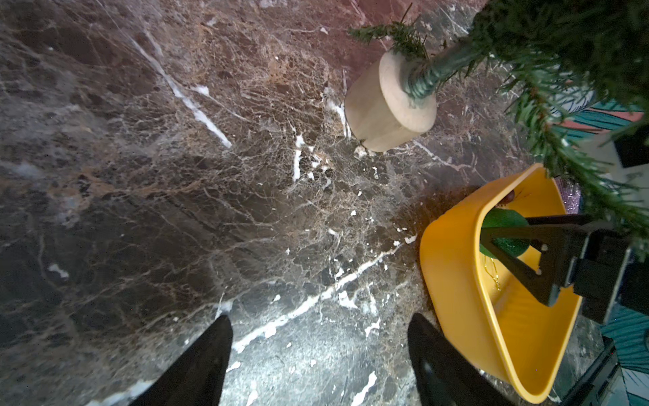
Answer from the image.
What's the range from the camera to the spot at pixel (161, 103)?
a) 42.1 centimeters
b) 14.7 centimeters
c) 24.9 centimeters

b) 14.7 centimeters

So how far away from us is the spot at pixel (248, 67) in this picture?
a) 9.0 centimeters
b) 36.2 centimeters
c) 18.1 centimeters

c) 18.1 centimeters

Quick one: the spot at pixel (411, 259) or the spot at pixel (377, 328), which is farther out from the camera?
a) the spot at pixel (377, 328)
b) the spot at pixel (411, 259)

b) the spot at pixel (411, 259)

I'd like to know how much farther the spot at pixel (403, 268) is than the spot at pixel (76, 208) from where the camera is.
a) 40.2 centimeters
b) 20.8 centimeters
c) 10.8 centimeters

c) 10.8 centimeters

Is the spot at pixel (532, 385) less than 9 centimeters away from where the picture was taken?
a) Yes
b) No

b) No

